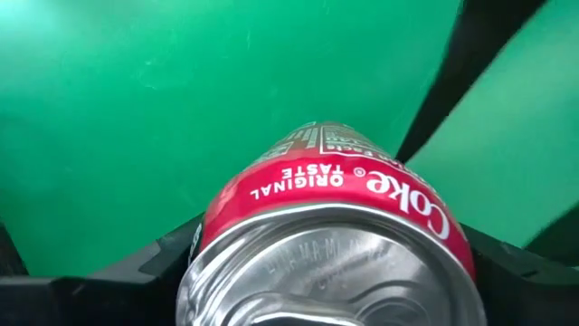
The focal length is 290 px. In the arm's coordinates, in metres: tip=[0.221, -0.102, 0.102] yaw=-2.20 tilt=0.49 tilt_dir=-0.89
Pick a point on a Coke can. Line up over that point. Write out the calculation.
Coke can: at (330, 236)
Going straight down, the gripper lands at: (319, 216)
Offset right in the image ≈ -0.009 m, after correcting for the viewing angle (in raw pixels, the point is right of the landing spot)
Offset up in the image ≈ -0.001 m
Image right, in the arm's axes = (cos(yaw), sin(yaw)) = (cos(-2.20), sin(-2.20)) = (-0.589, -0.808)
Image up, in the arm's axes = (-sin(yaw), cos(yaw)) = (0.808, -0.589)
Move = offset right * image right + offset up * image up = -0.009 * (-0.589, -0.808) + (-0.001) * (0.808, -0.589) = (0.004, 0.008) m
Target = tip + move = (0.221, -0.102) + (0.004, 0.008) = (0.225, -0.094) m
Length of the move = sqrt(0.004^2 + 0.008^2) = 0.009 m
Lined up already (within 0.02 m)? 0.009 < 0.02, so yes
